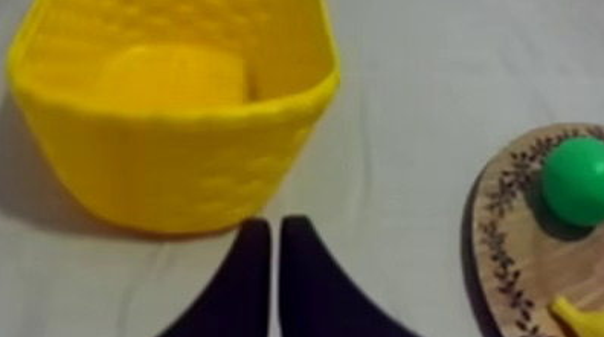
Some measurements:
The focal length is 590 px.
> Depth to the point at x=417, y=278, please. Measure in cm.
38.5
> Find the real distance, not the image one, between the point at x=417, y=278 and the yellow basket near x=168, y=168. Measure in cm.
17.9
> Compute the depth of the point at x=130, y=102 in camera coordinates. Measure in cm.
45.7
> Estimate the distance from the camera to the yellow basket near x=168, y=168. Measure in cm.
32.4
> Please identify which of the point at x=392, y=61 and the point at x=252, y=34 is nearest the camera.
point at x=252, y=34
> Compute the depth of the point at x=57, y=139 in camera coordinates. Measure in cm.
31.8
